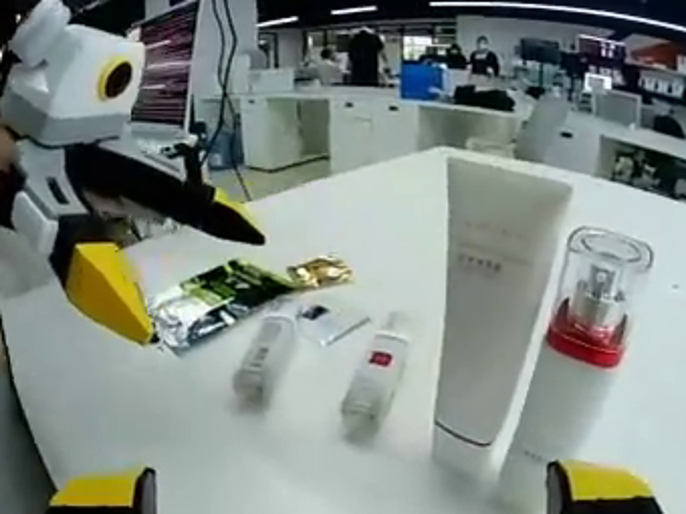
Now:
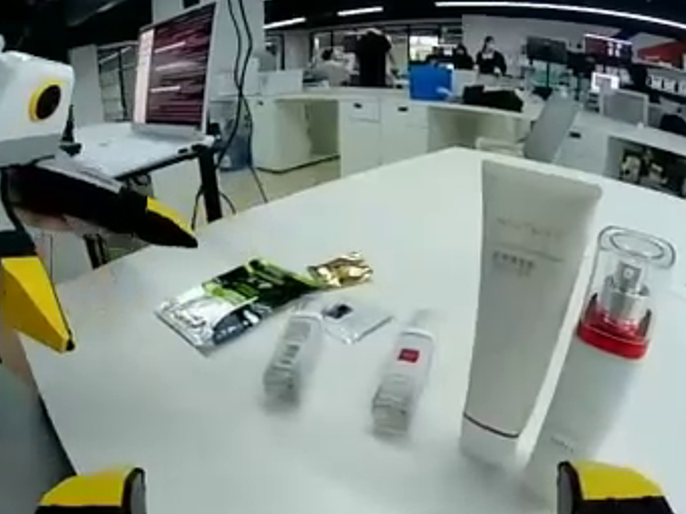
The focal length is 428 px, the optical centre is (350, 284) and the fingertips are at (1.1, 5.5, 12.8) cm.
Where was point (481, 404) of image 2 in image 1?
[451, 410]
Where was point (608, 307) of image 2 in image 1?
[580, 312]
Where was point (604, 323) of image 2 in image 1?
[575, 329]
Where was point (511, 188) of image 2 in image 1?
[477, 188]
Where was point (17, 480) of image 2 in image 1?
out of view
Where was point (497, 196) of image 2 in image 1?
[463, 197]
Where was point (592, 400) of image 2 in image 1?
[564, 409]
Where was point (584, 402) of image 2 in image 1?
[555, 411]
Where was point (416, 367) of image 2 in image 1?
[388, 372]
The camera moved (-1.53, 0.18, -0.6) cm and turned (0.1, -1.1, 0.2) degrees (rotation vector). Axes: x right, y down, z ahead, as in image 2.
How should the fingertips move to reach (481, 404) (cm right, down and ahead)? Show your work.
Same point in image 1: (451, 410)
Lens distortion: too large to triangulate
Depth ≈ 24.3 cm
Right of the camera ≈ 7.9 cm
Down from the camera ≈ 7.3 cm
Offset = (right, down, depth) - fingertips = (7.9, 7.3, 24.3) - (1.1, 5.5, 12.8) = (6.8, 1.8, 11.5) cm
Between the fingers? no
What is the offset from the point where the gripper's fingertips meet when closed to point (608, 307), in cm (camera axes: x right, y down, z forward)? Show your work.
Same point in image 1: (580, 312)
Lens distortion: too large to triangulate
Depth ≈ 17.1 cm
Right of the camera ≈ 11.9 cm
Down from the camera ≈ 1.1 cm
Offset = (right, down, depth) - fingertips = (11.9, 1.1, 17.1) - (1.1, 5.5, 12.8) = (10.8, -4.4, 4.3) cm
Between the fingers? no
